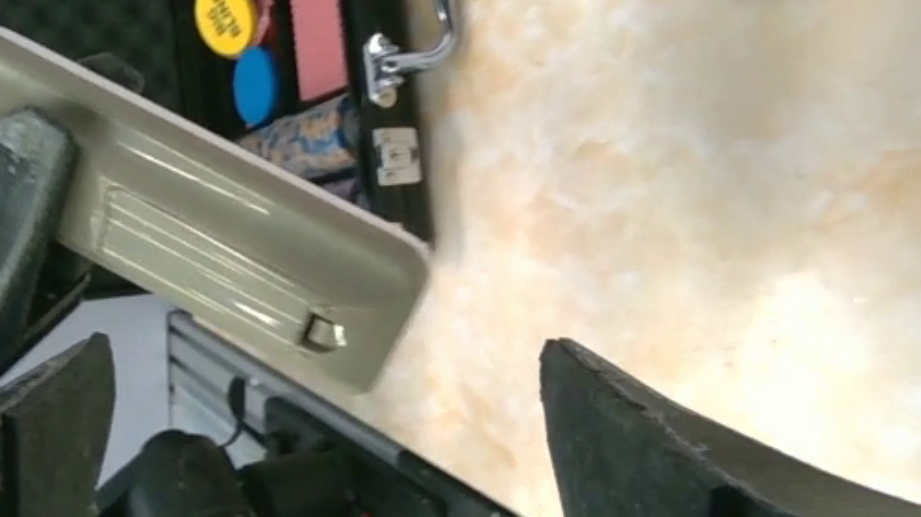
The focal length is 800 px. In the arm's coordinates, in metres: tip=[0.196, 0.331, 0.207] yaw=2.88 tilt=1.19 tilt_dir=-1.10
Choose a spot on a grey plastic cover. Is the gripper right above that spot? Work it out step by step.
Grey plastic cover: pixel (278, 262)
Going straight down, the gripper lands at: (857, 278)
Error right in the picture ~ -0.043 m
Error up in the picture ~ 0.011 m
Picture right, in the arm's axes = (cos(yaw), sin(yaw)) = (cos(2.88), sin(2.88)) = (-0.966, 0.259)
Picture up, in the arm's axes = (-sin(yaw), cos(yaw)) = (-0.259, -0.966)
Move = error right * picture right + error up * picture up = -0.043 * (-0.966, 0.259) + 0.011 * (-0.259, -0.966) = (0.039, -0.022) m
Goal = tip + move = (0.196, 0.331) + (0.039, -0.022) = (0.235, 0.309) m
Length of the move = sqrt(0.039**2 + (-0.022)**2) = 0.045 m
Lined up (within 0.02 m)? 0.045 >= 0.02, so no
